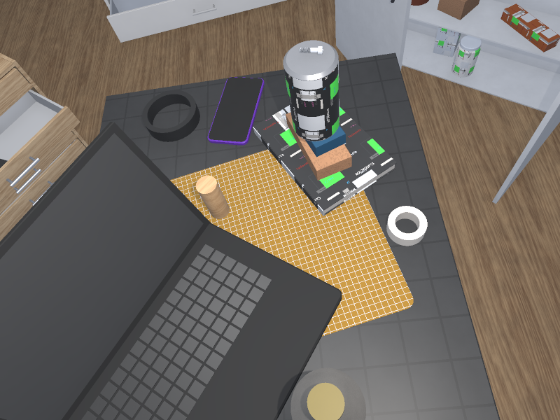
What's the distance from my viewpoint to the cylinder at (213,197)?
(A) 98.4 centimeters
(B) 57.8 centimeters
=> B
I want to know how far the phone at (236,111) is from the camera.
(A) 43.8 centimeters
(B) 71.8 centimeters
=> B
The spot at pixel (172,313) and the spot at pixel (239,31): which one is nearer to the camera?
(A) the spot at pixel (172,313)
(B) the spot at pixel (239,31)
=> A
